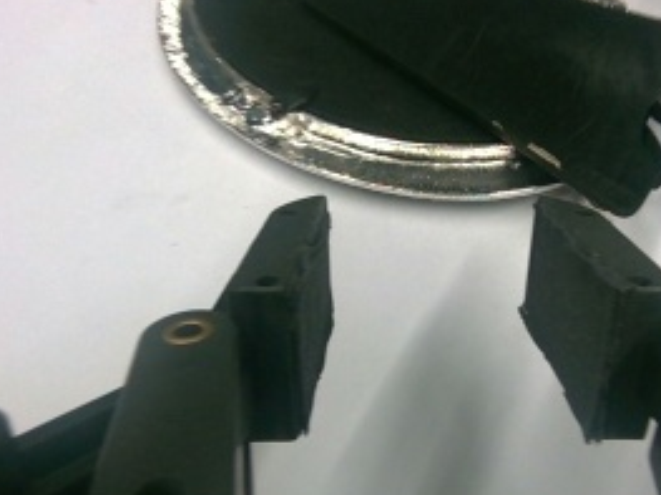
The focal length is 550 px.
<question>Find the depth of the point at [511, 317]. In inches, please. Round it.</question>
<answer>About 5 in</answer>
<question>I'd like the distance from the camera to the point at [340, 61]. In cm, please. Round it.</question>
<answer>About 18 cm</answer>
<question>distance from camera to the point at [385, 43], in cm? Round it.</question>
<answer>About 18 cm</answer>
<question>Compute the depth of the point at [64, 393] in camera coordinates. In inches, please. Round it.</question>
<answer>About 5 in</answer>
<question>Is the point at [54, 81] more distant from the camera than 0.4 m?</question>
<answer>No</answer>
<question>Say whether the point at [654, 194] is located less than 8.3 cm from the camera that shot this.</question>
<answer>No</answer>
